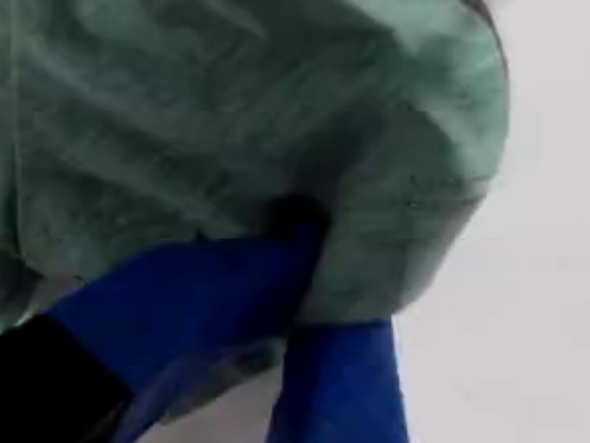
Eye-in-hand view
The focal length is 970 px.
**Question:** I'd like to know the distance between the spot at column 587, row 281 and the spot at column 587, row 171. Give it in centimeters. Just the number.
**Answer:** 2.6

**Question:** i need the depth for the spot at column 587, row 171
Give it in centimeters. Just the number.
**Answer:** 18.8

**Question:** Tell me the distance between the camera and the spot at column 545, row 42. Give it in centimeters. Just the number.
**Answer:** 17.6

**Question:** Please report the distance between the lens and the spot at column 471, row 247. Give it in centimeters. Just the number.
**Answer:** 20.2

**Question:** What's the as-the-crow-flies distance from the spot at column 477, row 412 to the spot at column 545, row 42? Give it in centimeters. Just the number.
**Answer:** 9.2

